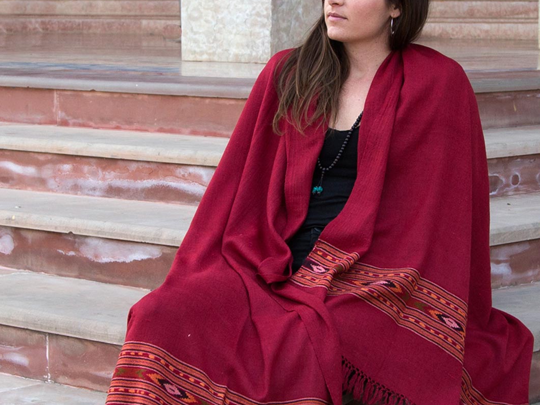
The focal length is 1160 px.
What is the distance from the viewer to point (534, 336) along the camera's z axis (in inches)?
107

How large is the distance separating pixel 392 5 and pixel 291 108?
321mm

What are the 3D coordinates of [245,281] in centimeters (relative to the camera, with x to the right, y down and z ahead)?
(-5, 17, 247)

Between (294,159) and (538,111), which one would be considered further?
(538,111)

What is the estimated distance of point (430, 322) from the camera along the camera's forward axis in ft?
7.97

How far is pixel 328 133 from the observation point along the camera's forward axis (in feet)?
8.55

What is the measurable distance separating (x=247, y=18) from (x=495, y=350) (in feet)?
9.60

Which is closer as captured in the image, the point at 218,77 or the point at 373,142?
the point at 373,142

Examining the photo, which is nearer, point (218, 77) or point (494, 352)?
point (494, 352)

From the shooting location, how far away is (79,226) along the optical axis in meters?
3.23

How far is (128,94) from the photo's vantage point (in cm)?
402

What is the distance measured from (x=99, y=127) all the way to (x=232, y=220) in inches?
64.1

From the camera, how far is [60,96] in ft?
13.8

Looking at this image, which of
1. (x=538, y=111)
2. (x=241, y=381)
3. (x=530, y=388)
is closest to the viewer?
(x=241, y=381)

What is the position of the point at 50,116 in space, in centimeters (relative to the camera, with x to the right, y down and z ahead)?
(-80, -31, 422)

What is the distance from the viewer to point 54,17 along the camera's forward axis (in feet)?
36.5

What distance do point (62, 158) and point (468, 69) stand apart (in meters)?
1.80

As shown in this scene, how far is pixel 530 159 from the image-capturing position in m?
3.63

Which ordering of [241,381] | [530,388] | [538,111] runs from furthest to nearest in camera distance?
[538,111] > [530,388] > [241,381]

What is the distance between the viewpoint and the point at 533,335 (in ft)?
8.84

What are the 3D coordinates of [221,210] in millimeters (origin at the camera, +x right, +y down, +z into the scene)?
(-110, 17, 2605)

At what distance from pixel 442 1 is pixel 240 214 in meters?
7.61

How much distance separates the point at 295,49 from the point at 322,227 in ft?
1.40
